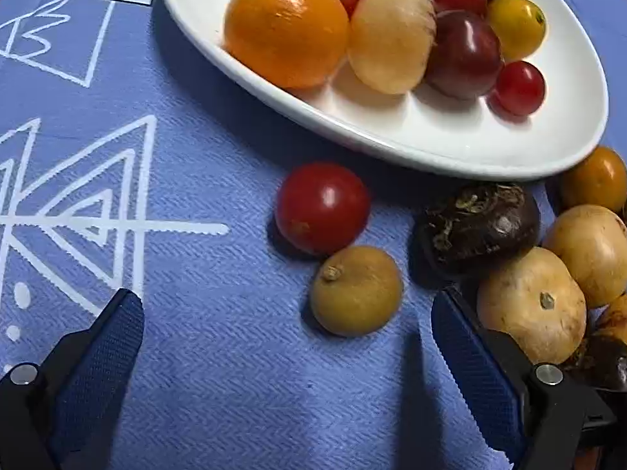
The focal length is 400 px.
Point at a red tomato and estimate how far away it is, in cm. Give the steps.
Pixel: (320, 203)
Opposite edges: (295, 247), (348, 169)
Span in pixels = sqrt((348 - 295)^2 + (247 - 169)^2) = 94 px
True span: about 2.9 cm
Depth = focal length * true span / span in pixels = 400 * 2.9 / 94 = 12.3 cm
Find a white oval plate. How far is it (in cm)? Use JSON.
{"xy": [428, 131], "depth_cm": 16.1}
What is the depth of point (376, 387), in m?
0.12
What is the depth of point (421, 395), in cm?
11.5
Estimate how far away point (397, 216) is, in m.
0.15
